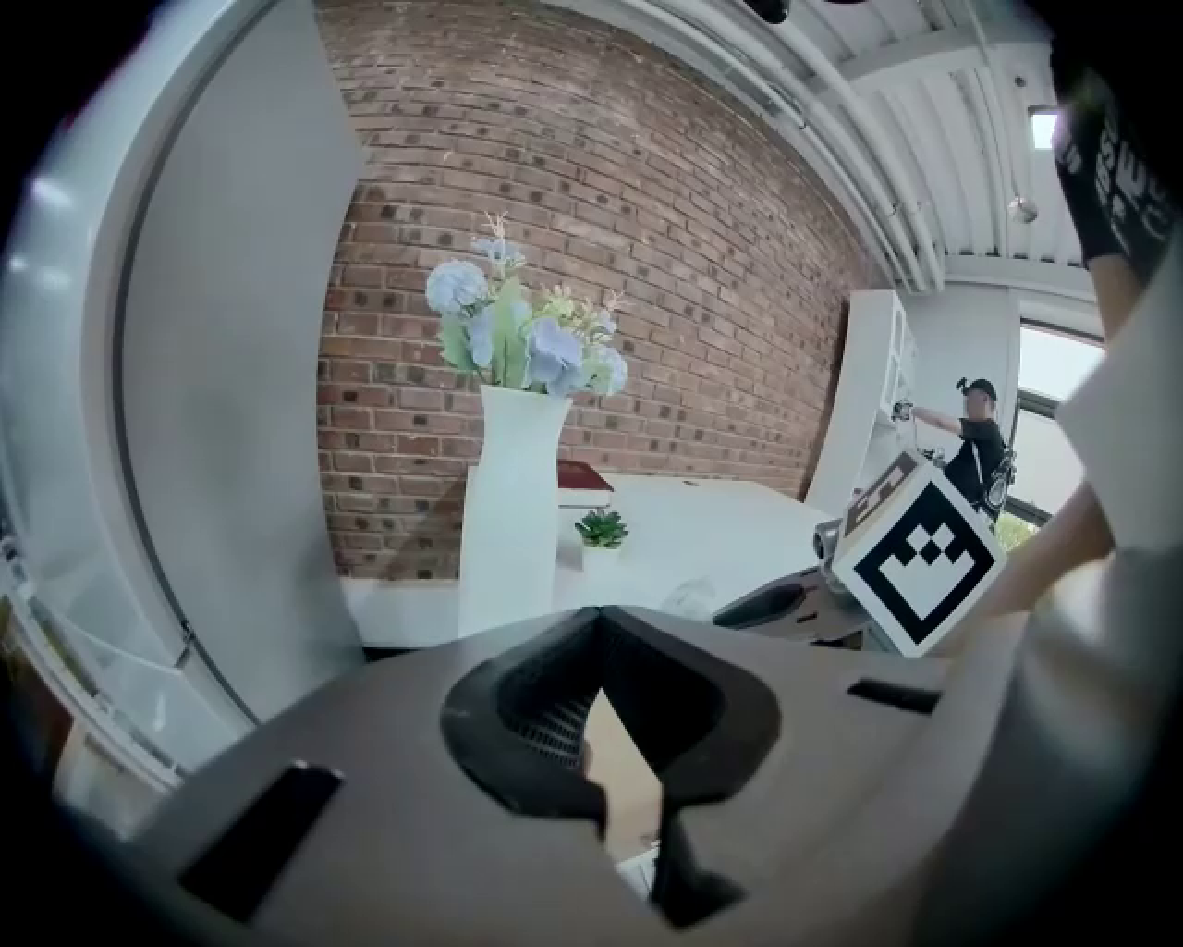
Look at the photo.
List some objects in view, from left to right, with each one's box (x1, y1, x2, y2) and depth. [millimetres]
1. blue flower bouquet: [425, 216, 627, 398], 177 mm
2. white vase: [458, 387, 571, 636], 224 mm
3. dark red book: [556, 459, 614, 509], 624 mm
4. small green potted plant: [575, 510, 628, 575], 374 mm
5. white vase: [582, 546, 621, 596], 384 mm

